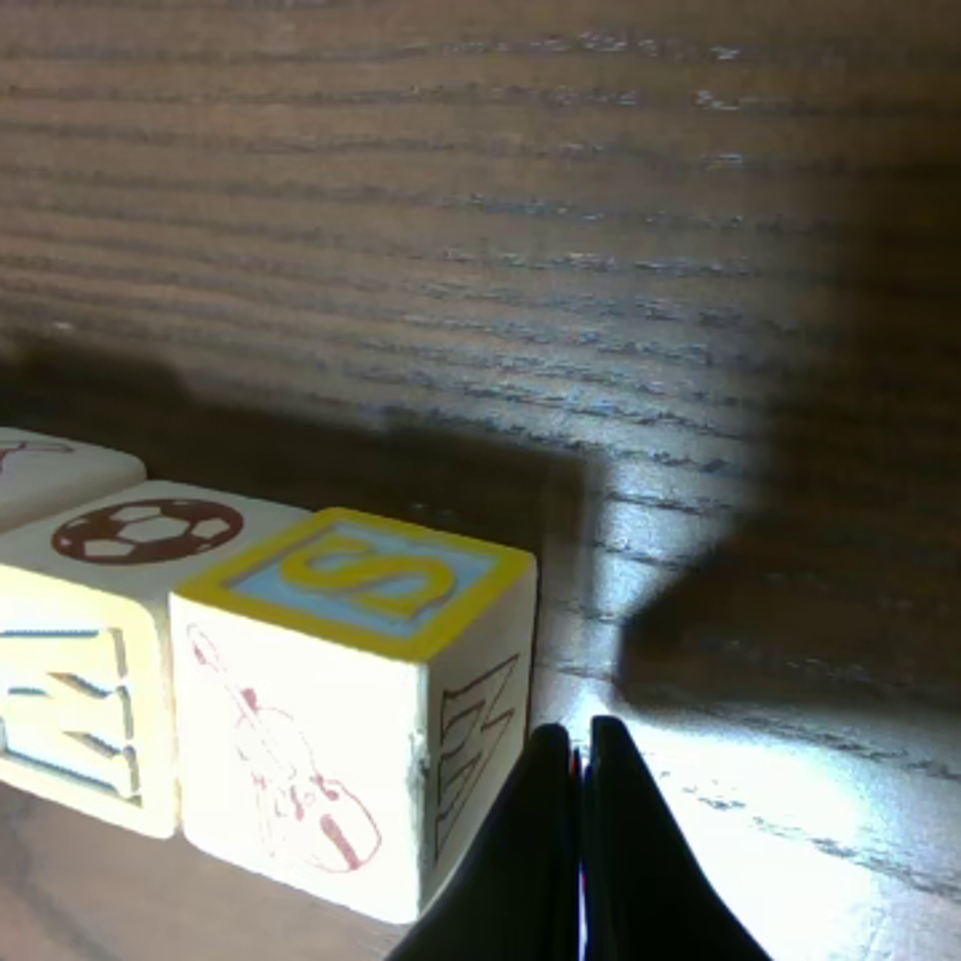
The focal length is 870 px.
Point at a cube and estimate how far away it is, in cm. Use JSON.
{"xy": [353, 628], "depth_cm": 8.1}
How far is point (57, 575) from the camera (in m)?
0.091
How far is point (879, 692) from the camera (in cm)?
9.4
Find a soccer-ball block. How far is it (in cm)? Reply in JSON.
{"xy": [65, 585], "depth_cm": 8.9}
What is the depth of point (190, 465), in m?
0.119
